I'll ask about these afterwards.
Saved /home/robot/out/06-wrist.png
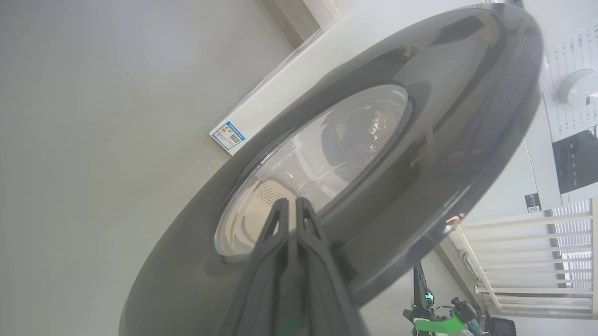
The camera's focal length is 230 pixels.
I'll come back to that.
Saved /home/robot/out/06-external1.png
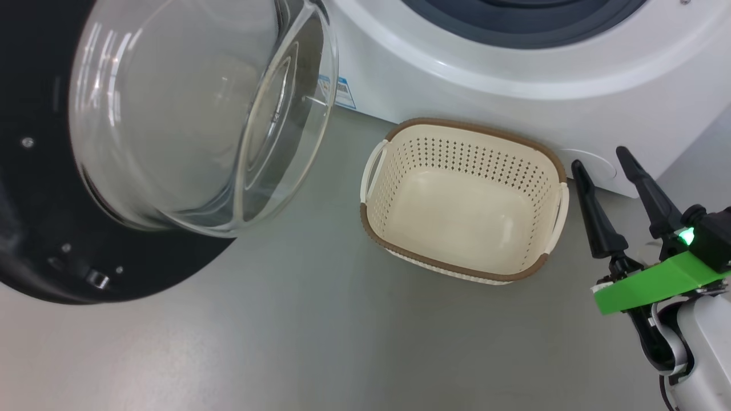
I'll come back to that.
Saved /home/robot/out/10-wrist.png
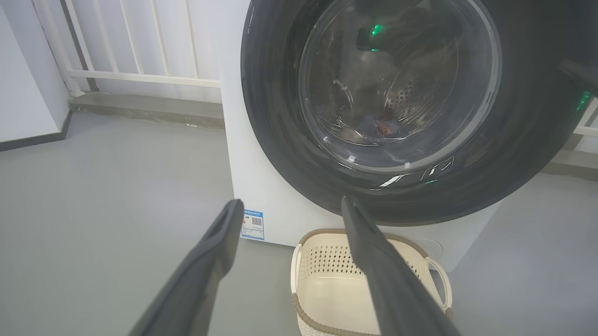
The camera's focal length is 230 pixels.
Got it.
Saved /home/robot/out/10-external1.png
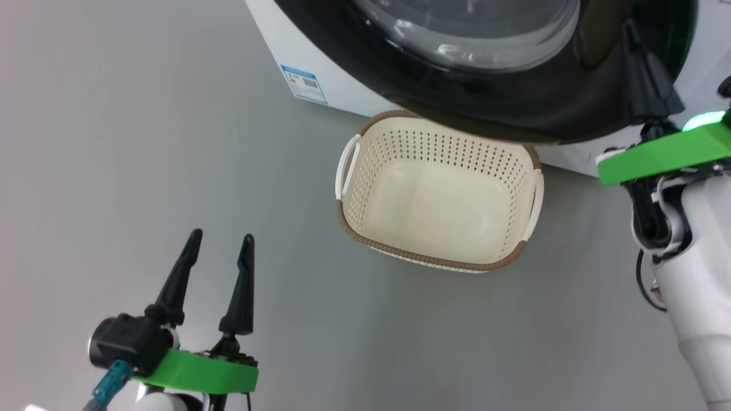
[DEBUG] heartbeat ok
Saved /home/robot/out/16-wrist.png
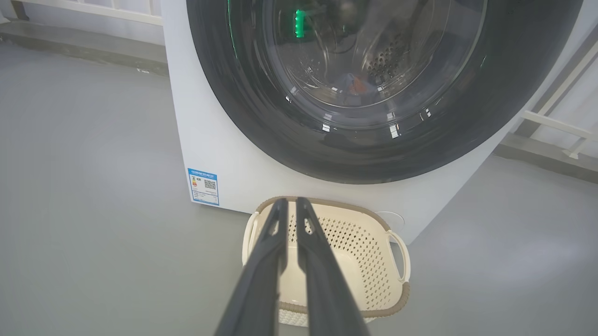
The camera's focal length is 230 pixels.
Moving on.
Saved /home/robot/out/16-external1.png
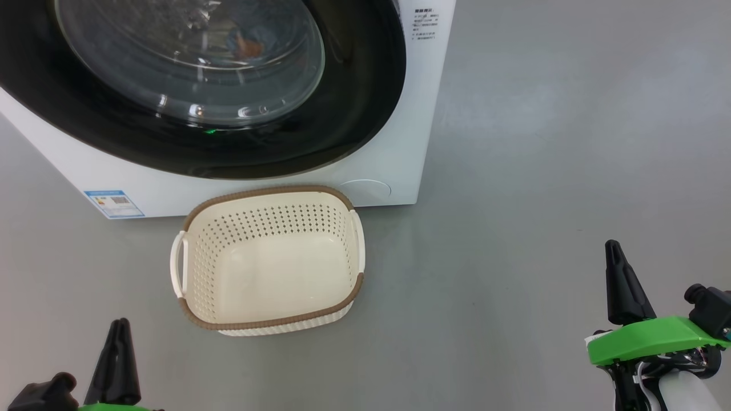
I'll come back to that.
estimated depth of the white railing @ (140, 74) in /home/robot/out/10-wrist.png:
1268 millimetres.
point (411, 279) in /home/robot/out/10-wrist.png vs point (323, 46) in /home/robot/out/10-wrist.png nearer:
Point (411, 279) in /home/robot/out/10-wrist.png.
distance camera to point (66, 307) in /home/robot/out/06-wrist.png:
406 millimetres.
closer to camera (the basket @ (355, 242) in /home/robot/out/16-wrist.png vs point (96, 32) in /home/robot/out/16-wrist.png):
The basket @ (355, 242) in /home/robot/out/16-wrist.png.
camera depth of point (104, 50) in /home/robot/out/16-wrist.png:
1021 millimetres.
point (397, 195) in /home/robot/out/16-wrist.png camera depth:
488 millimetres.
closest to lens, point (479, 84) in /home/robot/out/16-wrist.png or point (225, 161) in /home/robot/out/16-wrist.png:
Point (479, 84) in /home/robot/out/16-wrist.png.
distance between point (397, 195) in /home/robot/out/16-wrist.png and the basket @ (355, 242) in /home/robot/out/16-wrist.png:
150 millimetres.
